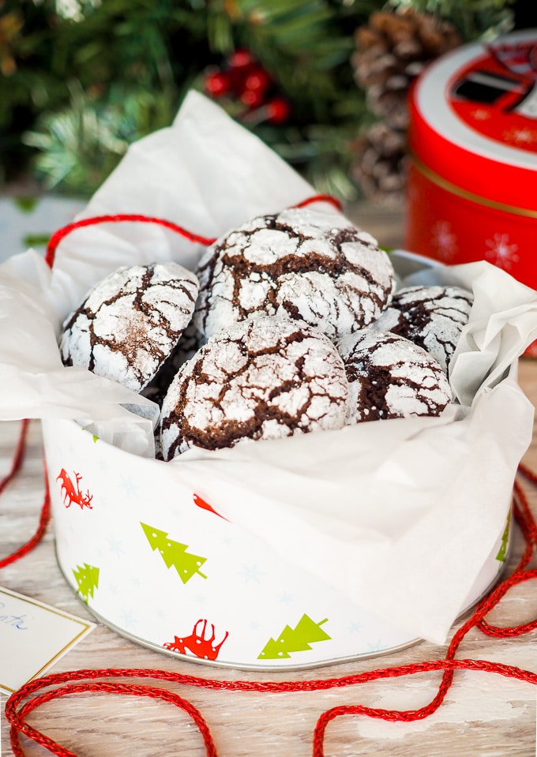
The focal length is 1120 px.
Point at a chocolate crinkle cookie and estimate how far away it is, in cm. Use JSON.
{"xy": [295, 274], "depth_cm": 42.4}
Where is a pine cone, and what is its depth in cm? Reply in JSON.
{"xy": [390, 90], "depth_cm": 63.5}
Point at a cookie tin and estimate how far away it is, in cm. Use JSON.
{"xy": [200, 564], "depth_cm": 37.7}
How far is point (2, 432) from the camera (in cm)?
53.2
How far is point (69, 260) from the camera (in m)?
0.463
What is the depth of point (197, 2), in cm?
59.1
